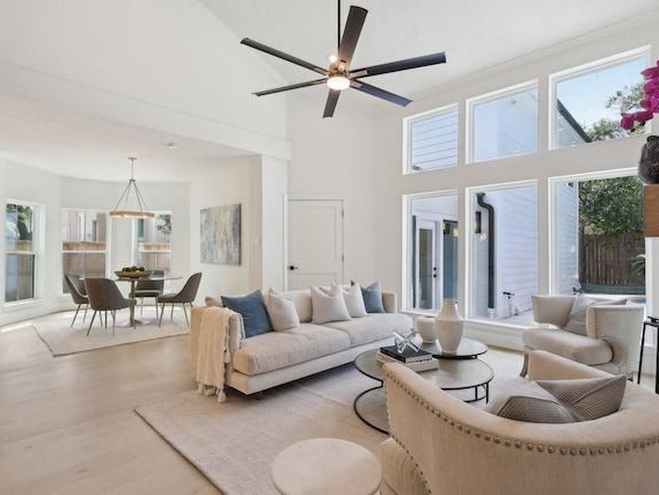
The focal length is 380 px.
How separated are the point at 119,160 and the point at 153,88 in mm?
2077

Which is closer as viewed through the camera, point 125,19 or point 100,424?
point 100,424

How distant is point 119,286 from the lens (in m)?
7.86

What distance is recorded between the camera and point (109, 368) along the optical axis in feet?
13.3

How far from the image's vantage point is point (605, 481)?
1078 millimetres

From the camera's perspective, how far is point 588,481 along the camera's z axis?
1075mm

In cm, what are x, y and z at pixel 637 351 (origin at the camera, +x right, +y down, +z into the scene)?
(273, 93, 345)

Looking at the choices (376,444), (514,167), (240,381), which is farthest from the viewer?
(514,167)

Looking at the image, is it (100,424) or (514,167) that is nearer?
(100,424)

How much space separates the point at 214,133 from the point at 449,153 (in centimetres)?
346

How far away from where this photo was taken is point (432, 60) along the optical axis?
285cm

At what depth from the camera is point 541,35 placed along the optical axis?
4497 millimetres

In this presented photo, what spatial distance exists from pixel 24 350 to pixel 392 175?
5666 millimetres

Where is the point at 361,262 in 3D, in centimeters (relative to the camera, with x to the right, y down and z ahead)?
(54, 25, 644)

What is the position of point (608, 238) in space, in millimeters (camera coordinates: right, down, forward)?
(3266, -108, 4543)

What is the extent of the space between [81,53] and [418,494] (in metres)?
4.85

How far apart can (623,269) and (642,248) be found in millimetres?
292

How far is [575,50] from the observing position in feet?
15.1

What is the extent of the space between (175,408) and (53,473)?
0.93 meters

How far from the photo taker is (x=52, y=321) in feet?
20.8

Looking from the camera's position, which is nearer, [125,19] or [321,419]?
[321,419]

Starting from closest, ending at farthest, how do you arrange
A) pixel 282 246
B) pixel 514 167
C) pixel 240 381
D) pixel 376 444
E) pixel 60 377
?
pixel 376 444, pixel 240 381, pixel 60 377, pixel 514 167, pixel 282 246

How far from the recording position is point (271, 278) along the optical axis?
588 centimetres
